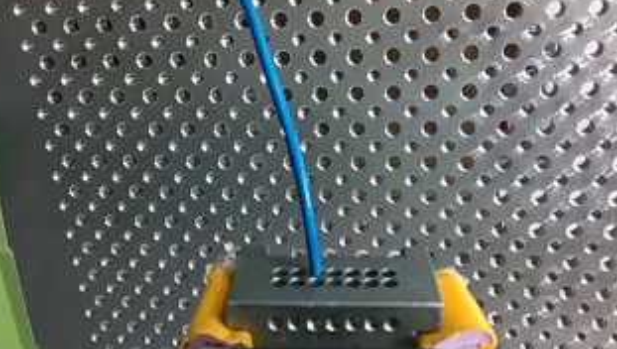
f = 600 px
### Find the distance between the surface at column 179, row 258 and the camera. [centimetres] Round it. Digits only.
39

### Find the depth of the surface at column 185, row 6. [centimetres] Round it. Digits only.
33

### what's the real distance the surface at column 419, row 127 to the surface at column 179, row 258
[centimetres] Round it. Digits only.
18

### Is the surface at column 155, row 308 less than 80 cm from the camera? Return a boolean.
true

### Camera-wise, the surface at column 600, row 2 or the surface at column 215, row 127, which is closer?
surface at column 600, row 2

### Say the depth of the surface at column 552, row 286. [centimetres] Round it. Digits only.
35

